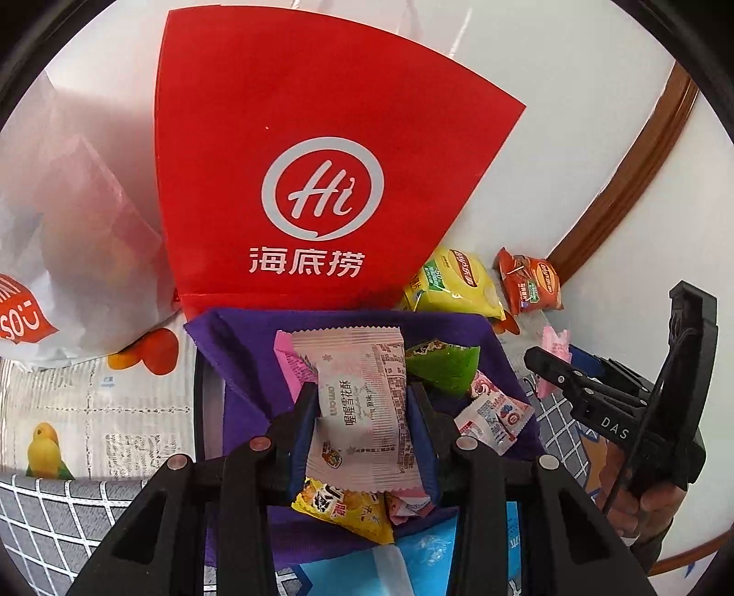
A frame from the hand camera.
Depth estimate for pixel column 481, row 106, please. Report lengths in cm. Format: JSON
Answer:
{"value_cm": 13.2}
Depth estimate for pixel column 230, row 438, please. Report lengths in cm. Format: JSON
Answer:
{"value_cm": 19.3}
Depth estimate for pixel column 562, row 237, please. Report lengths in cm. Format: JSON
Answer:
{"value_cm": 49.4}
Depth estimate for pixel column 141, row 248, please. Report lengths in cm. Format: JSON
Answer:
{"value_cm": 17.8}
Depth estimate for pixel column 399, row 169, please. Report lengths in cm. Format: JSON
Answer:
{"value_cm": 17.2}
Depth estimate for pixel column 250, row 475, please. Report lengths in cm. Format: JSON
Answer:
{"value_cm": 6.0}
